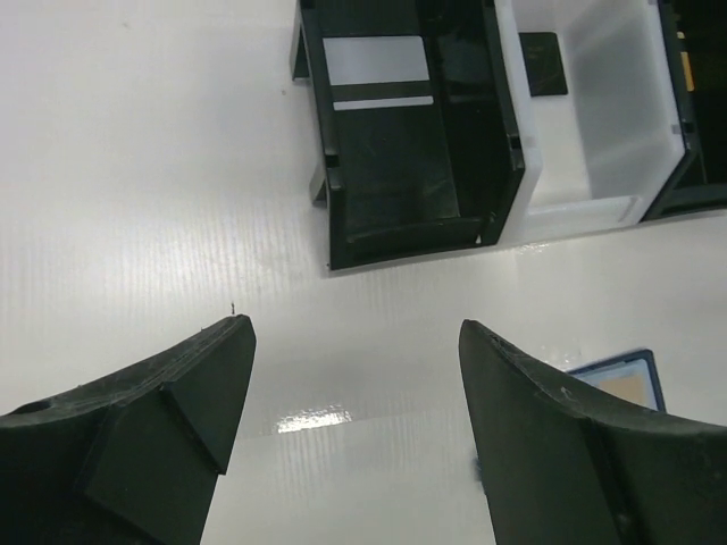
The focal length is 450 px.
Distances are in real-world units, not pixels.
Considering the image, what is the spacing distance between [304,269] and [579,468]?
0.261 metres

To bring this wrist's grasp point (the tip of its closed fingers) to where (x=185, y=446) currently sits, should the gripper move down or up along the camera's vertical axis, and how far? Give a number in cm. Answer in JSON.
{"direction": "down", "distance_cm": 2.1}

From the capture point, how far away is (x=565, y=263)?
0.356 m

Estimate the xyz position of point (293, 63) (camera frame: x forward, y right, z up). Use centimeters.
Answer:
(29.8, -5.0, 14.4)

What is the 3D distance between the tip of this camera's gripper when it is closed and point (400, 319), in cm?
17.6

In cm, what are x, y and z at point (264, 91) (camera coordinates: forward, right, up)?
(31.2, -7.4, 13.1)

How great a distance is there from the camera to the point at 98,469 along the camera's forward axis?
2.59 inches

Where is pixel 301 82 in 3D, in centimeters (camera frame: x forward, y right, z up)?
(31.8, -4.8, 14.0)

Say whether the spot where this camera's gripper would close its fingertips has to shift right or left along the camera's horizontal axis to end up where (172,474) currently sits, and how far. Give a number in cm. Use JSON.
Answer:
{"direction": "left", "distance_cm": 3.5}

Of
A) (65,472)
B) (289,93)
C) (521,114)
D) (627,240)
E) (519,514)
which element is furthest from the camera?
(627,240)

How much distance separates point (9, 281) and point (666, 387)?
490mm

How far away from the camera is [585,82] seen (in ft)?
1.153

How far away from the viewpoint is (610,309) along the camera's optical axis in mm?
362

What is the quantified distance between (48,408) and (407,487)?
0.945 ft

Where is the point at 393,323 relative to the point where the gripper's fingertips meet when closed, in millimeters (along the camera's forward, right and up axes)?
(172, 23, -17)

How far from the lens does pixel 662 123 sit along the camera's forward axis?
0.968 ft

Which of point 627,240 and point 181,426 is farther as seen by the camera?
point 627,240

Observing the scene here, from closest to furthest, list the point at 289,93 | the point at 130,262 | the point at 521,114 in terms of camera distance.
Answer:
1. the point at 521,114
2. the point at 130,262
3. the point at 289,93

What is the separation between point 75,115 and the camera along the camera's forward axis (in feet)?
0.936

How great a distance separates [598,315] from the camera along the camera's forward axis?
0.360 meters

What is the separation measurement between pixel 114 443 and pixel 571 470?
0.230 feet

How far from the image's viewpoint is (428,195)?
0.330 m

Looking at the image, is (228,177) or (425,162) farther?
(425,162)

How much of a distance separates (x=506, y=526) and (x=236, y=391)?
8.0 cm

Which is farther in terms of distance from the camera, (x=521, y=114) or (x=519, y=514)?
(x=521, y=114)

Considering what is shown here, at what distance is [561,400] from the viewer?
0.259ft

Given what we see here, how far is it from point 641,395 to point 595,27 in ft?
0.958
